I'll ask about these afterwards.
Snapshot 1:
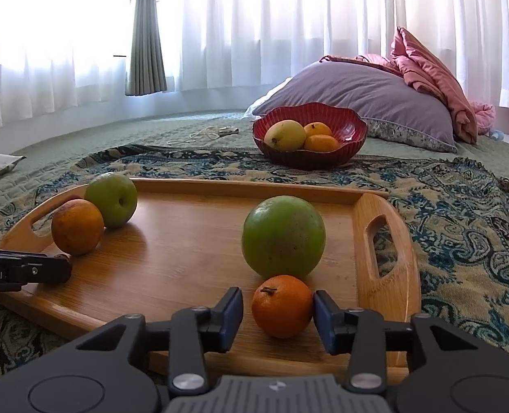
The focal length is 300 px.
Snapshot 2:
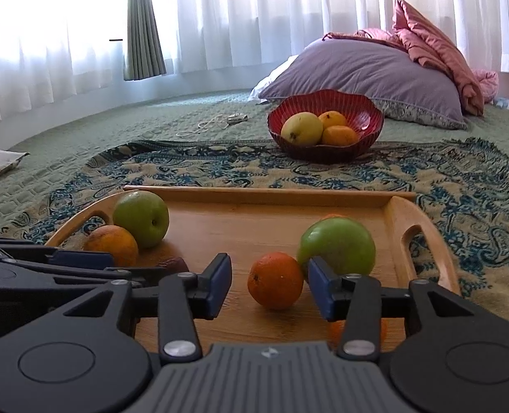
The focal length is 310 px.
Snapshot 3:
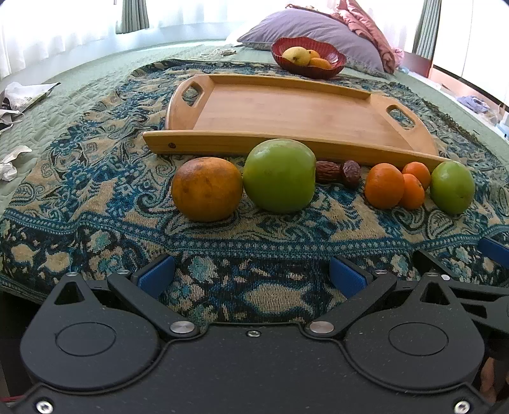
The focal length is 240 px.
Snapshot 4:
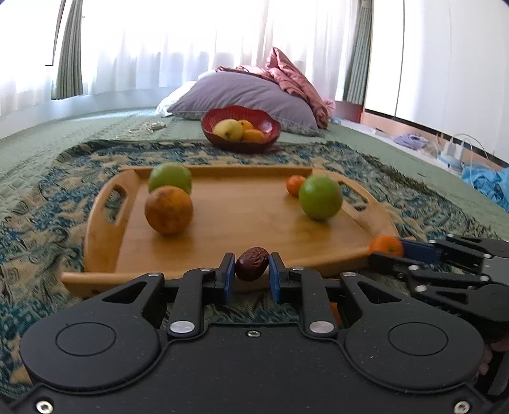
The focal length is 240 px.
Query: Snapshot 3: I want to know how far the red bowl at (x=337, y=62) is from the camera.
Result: 0.575 m
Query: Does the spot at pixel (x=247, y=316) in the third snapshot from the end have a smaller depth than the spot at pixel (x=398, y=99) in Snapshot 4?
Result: yes
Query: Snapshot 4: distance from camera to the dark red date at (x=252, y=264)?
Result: 0.138 m
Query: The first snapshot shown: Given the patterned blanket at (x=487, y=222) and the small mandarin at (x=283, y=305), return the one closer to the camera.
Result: the small mandarin
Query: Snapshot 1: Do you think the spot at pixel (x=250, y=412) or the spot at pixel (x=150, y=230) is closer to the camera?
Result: the spot at pixel (x=250, y=412)
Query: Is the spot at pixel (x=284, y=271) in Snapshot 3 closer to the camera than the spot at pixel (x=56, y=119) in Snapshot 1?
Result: yes
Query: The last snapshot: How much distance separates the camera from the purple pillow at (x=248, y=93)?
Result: 0.978 m
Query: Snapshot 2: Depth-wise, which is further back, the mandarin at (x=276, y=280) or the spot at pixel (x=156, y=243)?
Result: the spot at pixel (x=156, y=243)
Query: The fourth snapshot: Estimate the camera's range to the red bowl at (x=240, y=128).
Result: 0.588 m
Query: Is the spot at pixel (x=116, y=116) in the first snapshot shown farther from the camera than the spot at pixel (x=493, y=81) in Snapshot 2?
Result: yes
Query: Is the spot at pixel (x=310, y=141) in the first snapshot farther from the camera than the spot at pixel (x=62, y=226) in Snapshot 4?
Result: yes
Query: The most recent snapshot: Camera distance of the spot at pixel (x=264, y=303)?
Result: 0.186 m
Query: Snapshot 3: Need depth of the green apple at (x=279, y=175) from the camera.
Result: 0.162 m
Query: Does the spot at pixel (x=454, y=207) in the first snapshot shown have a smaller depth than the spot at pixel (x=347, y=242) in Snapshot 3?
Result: no
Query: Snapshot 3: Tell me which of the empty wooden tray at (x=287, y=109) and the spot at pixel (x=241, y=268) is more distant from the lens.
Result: the empty wooden tray at (x=287, y=109)
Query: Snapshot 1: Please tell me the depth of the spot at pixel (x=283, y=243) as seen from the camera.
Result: 0.187 m
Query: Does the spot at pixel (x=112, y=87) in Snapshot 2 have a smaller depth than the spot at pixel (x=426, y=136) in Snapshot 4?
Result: no
